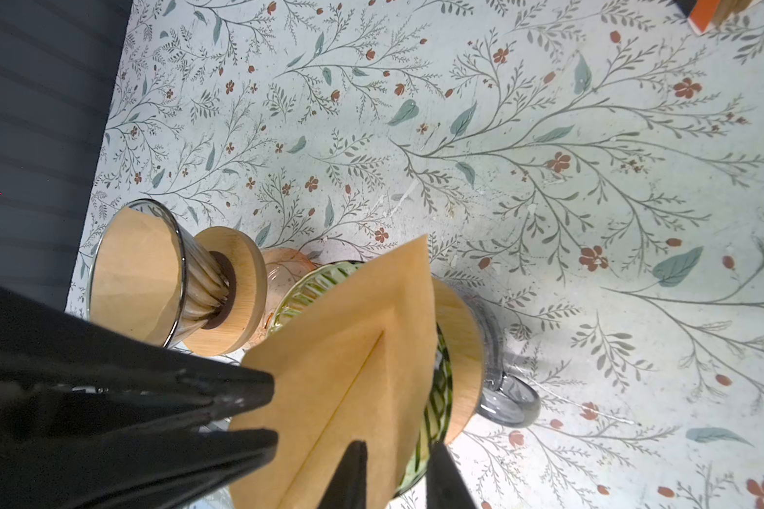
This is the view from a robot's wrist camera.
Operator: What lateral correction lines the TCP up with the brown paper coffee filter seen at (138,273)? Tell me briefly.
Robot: From here, 16.8 cm to the left.
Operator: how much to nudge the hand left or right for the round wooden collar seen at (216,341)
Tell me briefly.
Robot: Something like 14.0 cm to the left.
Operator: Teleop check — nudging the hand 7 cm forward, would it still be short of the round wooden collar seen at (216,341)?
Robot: yes
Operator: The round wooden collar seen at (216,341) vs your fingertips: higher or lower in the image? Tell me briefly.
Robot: In the image, the round wooden collar seen at (216,341) appears higher than the fingertips.
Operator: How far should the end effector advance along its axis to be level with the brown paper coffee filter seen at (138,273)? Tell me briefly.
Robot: Around 13.3 cm to go.
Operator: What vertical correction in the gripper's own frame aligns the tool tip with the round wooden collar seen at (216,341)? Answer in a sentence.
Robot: It's 7.5 cm down in the gripper's frame.
